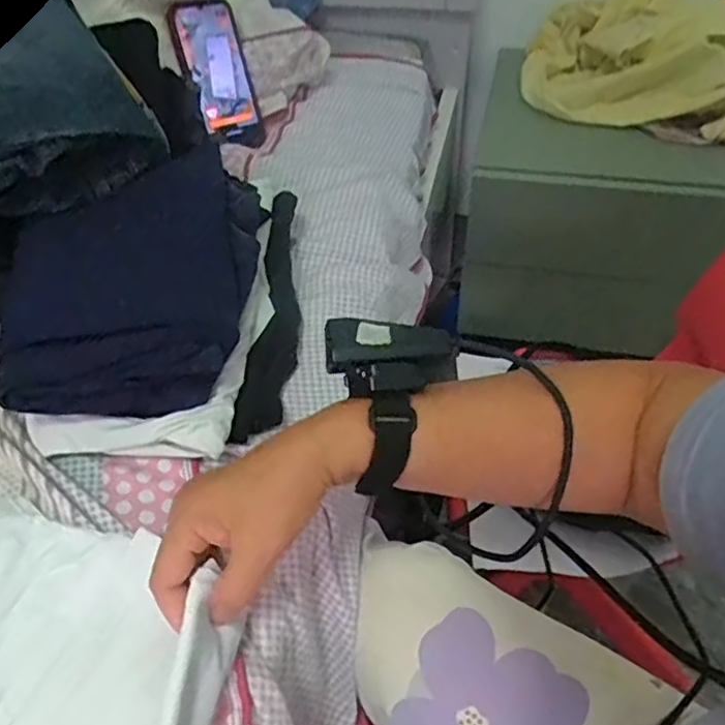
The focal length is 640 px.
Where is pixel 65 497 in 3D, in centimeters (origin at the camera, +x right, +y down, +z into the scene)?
(-19.7, 9.0, 42.4)

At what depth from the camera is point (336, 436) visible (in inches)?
13.66

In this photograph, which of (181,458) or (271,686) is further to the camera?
(181,458)

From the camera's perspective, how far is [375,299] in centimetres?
57.8

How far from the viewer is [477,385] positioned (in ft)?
1.21

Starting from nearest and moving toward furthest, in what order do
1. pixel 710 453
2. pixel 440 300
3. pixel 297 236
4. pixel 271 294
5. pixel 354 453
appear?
pixel 710 453 → pixel 354 453 → pixel 271 294 → pixel 297 236 → pixel 440 300

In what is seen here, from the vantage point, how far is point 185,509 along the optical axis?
33.0 centimetres

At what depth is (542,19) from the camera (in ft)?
2.71

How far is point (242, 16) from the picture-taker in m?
0.70

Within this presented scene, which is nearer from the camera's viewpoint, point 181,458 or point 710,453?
point 710,453

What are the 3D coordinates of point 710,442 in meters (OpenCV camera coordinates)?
(0.165, 0.038, 0.307)

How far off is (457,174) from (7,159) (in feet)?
2.41

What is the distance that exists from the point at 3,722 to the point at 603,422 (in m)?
0.37

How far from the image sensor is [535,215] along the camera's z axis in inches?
31.44

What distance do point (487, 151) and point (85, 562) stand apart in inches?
31.51

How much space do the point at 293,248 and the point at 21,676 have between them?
0.39m

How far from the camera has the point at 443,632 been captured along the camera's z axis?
438 mm

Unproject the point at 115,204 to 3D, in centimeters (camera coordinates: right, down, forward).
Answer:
(-19.2, -12.3, 49.4)

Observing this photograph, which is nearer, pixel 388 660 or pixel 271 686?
pixel 271 686

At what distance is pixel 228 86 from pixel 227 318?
37.5 centimetres

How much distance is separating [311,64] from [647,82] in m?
0.37

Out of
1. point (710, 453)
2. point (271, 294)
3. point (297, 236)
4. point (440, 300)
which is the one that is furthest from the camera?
point (440, 300)

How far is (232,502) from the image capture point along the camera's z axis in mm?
326
